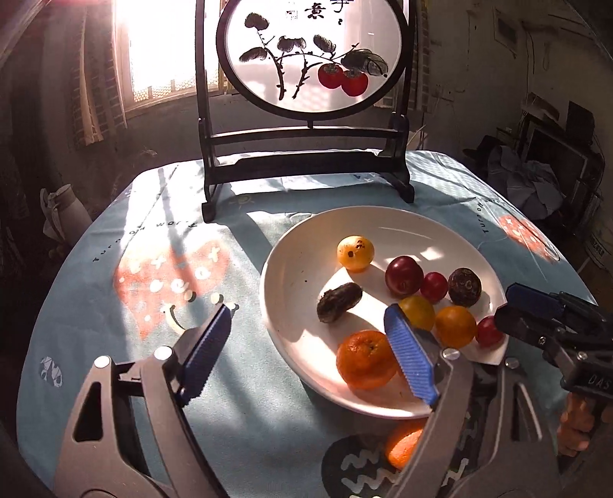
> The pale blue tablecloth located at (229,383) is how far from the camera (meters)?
about 0.160 m
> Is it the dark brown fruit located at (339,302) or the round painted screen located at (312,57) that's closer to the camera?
the dark brown fruit
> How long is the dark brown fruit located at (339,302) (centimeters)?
about 4.4 cm
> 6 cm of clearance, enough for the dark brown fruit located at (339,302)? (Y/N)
Y
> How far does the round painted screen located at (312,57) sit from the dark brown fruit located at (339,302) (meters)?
about 0.349 m
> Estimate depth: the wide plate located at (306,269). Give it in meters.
about 0.252 m
